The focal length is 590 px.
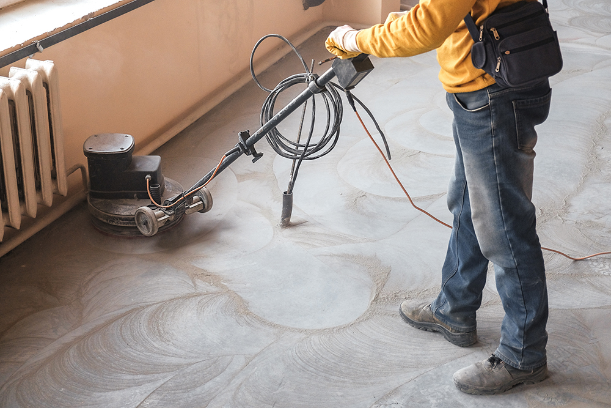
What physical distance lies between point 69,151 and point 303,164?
1.14 m

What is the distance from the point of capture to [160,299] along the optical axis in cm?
218

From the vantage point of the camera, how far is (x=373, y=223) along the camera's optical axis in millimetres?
2625

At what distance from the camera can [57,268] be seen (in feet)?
7.68

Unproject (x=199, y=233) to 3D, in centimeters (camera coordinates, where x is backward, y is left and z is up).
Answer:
(-257, 46, -13)

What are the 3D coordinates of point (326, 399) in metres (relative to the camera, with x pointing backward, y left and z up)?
(-1.77, -0.06, -0.59)

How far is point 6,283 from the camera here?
2.25m

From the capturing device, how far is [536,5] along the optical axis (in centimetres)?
143

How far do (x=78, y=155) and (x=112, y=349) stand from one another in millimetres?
1126

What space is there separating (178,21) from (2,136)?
4.58 feet

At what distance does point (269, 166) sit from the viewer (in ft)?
10.1

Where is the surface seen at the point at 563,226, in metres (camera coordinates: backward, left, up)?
(-2.56, -1.12, -0.10)

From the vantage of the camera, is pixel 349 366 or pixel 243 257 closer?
pixel 349 366

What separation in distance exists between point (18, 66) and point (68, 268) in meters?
0.83

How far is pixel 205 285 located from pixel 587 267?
4.94 feet

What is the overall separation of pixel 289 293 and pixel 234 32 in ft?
6.96

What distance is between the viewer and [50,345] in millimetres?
1979

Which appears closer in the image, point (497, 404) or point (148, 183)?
point (497, 404)

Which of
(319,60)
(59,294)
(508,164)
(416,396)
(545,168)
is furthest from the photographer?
(319,60)

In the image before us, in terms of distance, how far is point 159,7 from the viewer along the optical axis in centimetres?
305

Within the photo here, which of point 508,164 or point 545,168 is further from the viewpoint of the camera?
point 545,168

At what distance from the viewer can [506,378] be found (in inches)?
69.0

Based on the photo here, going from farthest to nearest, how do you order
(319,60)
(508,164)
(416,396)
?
(319,60) → (416,396) → (508,164)
